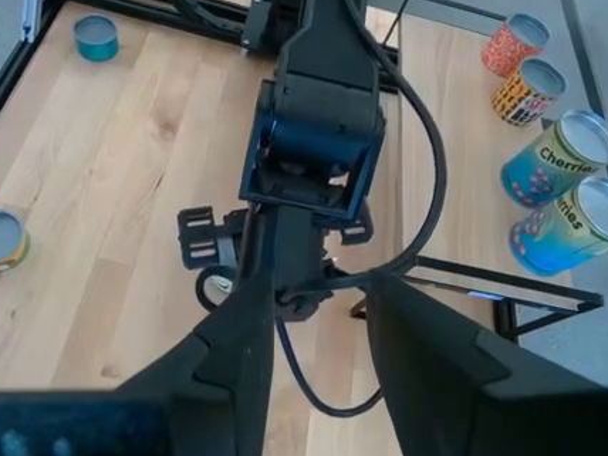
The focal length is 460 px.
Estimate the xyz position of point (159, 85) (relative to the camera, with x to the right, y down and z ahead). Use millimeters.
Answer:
(-219, -215, 670)

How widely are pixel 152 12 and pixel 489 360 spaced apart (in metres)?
0.791

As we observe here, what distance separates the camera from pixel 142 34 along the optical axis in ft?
2.314

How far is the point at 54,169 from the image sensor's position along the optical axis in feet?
1.870

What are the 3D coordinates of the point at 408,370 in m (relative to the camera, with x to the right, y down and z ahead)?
(0.018, 0.025, 0.082)

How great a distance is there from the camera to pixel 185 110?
662 mm

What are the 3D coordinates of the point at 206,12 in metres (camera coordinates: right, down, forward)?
(-0.157, -0.349, 0.714)

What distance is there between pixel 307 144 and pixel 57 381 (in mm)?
395

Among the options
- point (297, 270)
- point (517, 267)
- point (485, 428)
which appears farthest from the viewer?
point (517, 267)

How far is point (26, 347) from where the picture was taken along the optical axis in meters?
0.476

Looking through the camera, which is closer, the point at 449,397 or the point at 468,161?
the point at 449,397

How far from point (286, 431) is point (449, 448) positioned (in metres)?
0.484

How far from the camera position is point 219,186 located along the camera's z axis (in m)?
0.622

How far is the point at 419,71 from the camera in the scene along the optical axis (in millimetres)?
605

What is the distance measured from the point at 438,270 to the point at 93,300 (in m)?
0.381

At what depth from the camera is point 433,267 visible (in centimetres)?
43.9

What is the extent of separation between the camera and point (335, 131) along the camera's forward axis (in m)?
0.262

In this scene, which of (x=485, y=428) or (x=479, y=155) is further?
(x=479, y=155)

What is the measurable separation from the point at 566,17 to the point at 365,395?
3013 millimetres

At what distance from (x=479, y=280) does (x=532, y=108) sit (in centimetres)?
26.2

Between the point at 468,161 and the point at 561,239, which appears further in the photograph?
the point at 468,161

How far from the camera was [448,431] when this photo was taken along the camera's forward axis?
2.71 inches

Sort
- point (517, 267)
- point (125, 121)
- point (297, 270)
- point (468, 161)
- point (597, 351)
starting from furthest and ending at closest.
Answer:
point (597, 351)
point (125, 121)
point (468, 161)
point (517, 267)
point (297, 270)
